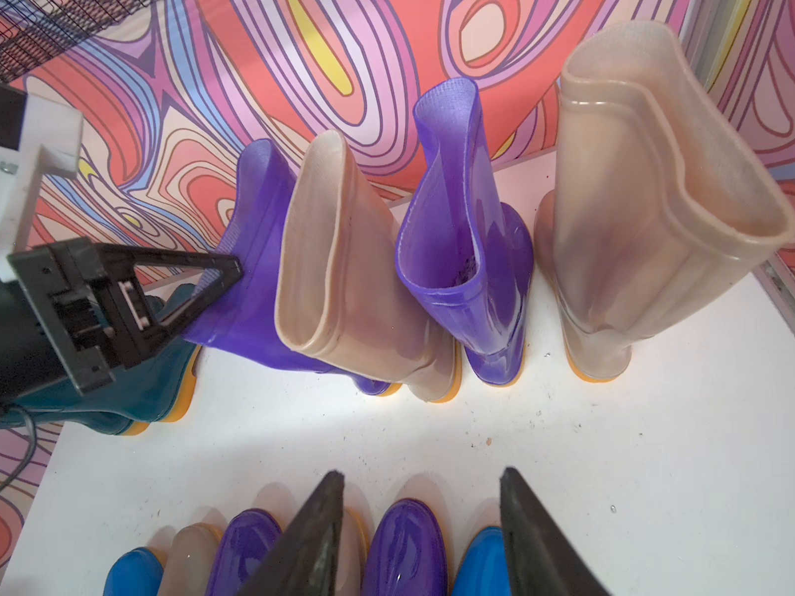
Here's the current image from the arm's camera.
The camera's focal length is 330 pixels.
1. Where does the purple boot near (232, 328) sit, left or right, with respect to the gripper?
Left
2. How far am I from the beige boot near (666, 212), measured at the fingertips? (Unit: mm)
Around 158 mm
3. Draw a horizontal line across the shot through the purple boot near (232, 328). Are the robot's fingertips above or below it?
Below
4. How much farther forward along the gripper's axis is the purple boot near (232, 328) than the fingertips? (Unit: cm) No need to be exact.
Around 14 cm
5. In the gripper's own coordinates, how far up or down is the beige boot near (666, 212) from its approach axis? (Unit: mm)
51 mm up
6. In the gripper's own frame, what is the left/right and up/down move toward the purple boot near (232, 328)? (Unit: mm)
136 mm left; 35 mm down
